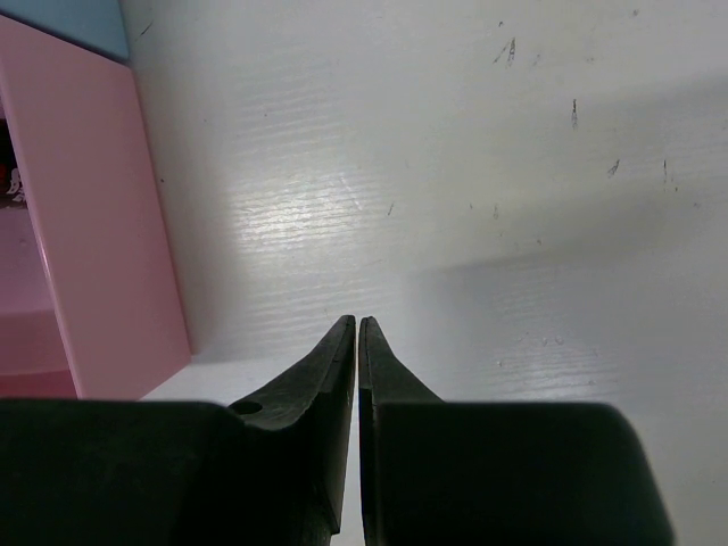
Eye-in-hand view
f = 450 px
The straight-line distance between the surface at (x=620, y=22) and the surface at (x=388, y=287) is 6 inches.
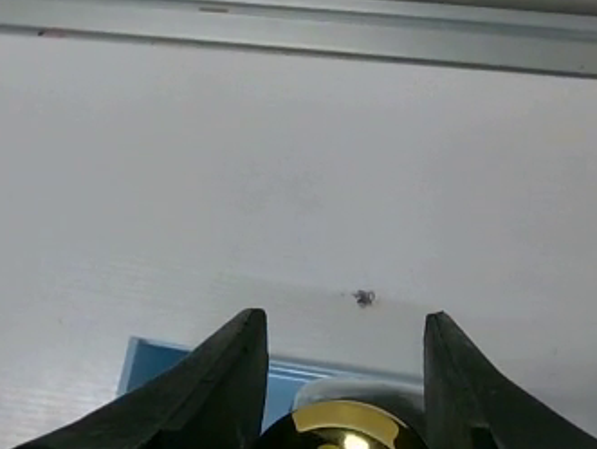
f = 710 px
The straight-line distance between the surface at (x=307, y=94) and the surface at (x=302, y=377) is 7 inches.
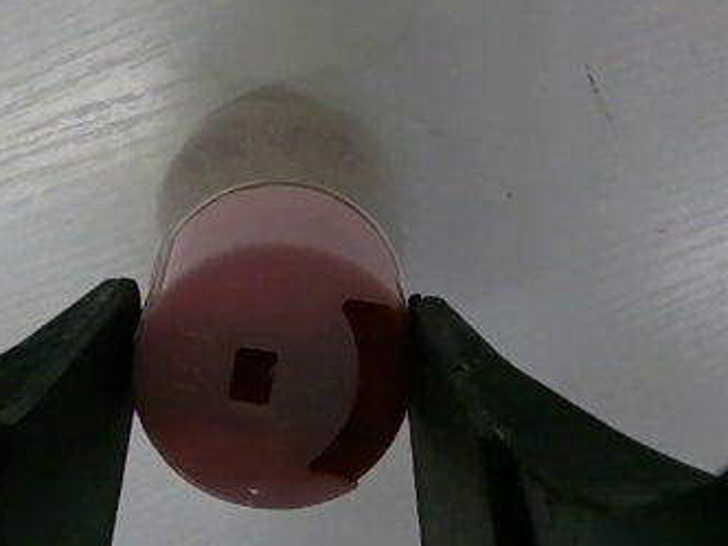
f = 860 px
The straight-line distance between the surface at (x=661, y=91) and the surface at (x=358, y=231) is 5 inches.
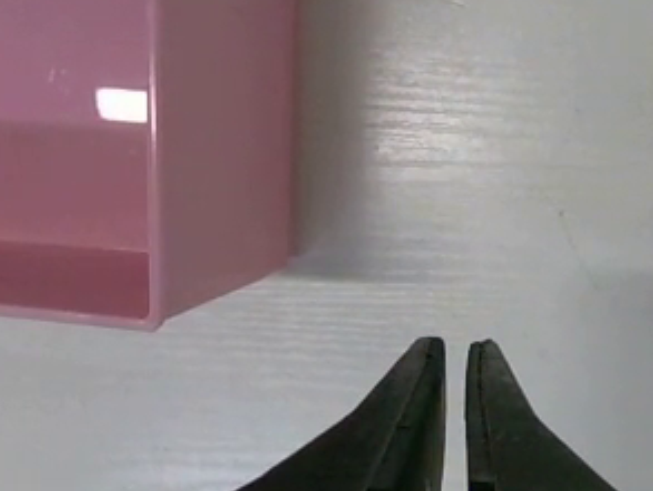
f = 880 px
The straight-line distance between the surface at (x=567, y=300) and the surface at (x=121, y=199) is 5 inches.
